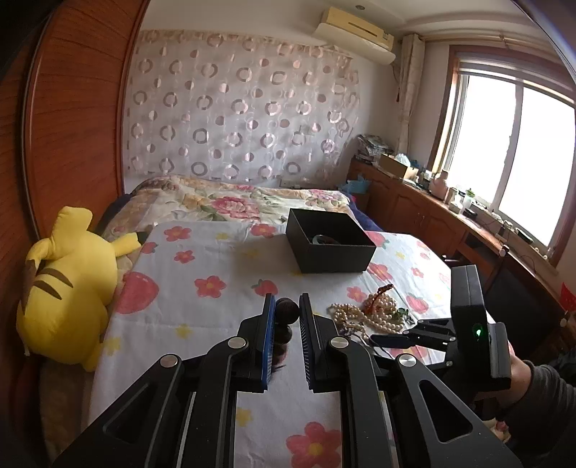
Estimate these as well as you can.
**Question:** If I'm looking through this camera, how far away is the surface at [242, 63]? In metres, please. A rough figure will do. Answer in JSON.
**Answer:** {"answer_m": 1.5}

**Question:** More than 1 metre between the camera and the surface at [193, 121]? Answer in JSON.
**Answer:** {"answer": true}

**Question:** Need the farther of the surface at [269, 56] and the surface at [237, 271] from the camera. Answer in JSON.
**Answer:** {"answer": "surface at [269, 56]"}

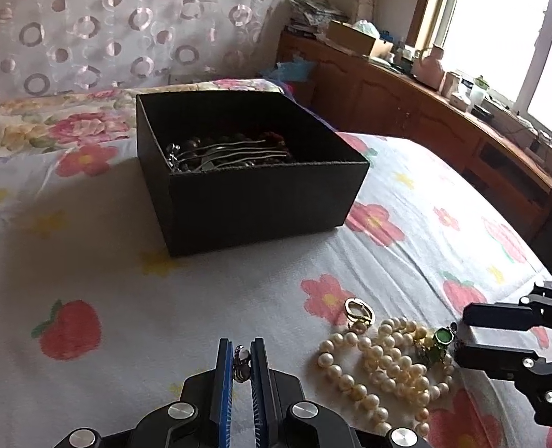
**Question:** If I'm looking through this camera, how far away is the surface at [35, 92]? In metres, please. A rough figure will do. Answer in JSON.
**Answer:** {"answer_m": 1.4}

**Question:** More than 0.11 metres between the camera and the surface at [282, 104]? Answer in JSON.
**Answer:** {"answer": true}

**Question:** Need the farther of the surface at [471, 280] and the surface at [469, 419] from the camera. Answer in JSON.
**Answer:** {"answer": "surface at [471, 280]"}

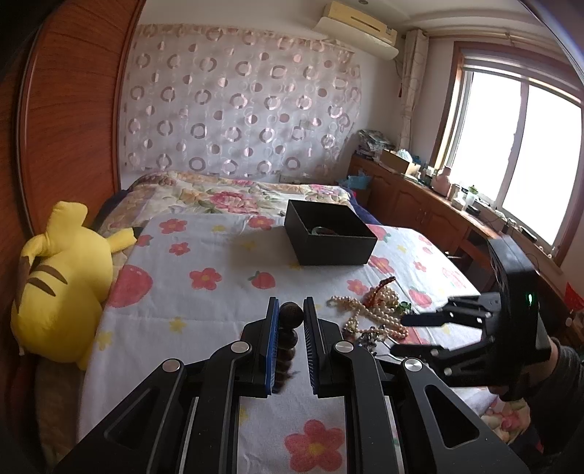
**Question:** If I'm looking through this camera, how far away is the surface at [381, 255]? In metres, please. A rough figure will do. Answer in JSON.
**Answer:** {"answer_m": 0.4}

**Question:** More than 2 metres between the camera and the surface at [425, 196]? Answer in JSON.
**Answer:** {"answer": false}

**Question:** Need the farther of the surface at [322, 426] and the surface at [421, 226] from the camera. Answer in JSON.
**Answer:** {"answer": "surface at [421, 226]"}

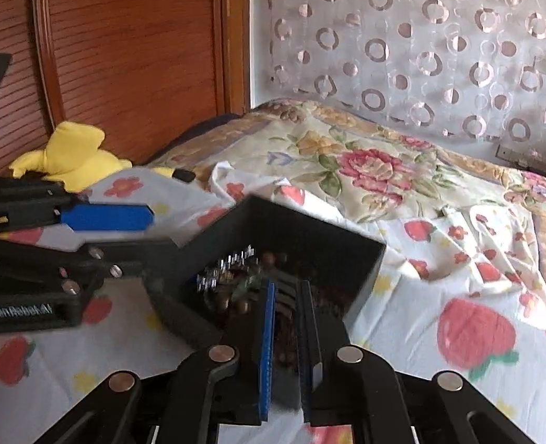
**Question:** If I'm looking through this camera, how far away is the surface at [58, 287]? In metres, please. A rough figure will do. Answer in JSON.
**Answer:** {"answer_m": 0.1}

**Question:** More than 0.7 metres between the camera and the surface at [432, 13]? Answer in JSON.
**Answer:** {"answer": true}

**Question:** Need the farther of the surface at [24, 264] and the surface at [26, 350] from the camera. Answer in JSON.
**Answer:** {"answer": "surface at [26, 350]"}

